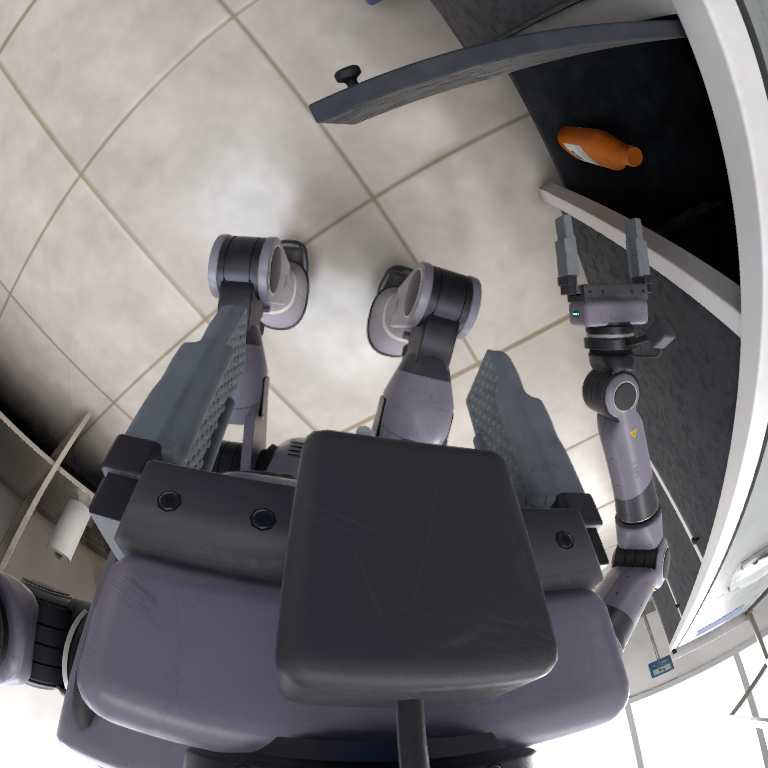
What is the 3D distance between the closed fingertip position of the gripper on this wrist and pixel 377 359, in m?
1.051

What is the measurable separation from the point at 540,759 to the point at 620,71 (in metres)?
4.989

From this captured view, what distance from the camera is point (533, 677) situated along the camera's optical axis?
0.034 meters

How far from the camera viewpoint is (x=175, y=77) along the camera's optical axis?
26.62 inches

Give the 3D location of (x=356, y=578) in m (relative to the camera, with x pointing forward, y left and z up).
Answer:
(0.039, 0.003, -0.021)

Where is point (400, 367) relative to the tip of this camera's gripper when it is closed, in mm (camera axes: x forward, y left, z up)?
(479, -34, 15)

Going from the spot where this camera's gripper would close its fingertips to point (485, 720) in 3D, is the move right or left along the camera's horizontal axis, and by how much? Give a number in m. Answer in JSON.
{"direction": "right", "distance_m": 0.023}

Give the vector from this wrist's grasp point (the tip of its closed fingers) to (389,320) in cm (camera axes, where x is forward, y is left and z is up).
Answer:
(63.4, -1.9, 11.6)

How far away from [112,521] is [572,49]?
42.1 centimetres

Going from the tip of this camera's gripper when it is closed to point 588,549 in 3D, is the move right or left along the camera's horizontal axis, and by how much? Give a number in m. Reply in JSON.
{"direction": "right", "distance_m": 0.052}

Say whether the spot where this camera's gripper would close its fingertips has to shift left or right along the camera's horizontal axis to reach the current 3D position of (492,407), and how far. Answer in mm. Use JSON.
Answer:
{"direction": "right", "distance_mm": 48}

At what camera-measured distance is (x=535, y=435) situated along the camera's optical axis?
117 millimetres

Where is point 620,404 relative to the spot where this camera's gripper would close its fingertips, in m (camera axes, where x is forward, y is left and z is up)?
(0.258, -0.289, -0.035)

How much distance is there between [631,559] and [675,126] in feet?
3.307

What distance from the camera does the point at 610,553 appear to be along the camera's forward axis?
2158 mm

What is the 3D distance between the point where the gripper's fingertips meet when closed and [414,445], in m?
0.103

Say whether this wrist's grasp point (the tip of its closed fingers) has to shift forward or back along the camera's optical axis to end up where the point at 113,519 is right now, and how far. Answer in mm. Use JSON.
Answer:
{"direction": "back", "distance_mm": 92}

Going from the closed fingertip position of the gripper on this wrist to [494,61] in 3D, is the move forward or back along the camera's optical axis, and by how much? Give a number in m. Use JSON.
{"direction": "forward", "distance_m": 0.052}

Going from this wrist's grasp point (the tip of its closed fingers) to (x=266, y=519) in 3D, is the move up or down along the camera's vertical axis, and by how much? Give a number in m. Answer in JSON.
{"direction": "down", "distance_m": 0.035}

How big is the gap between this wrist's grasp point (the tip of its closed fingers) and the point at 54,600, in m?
0.348
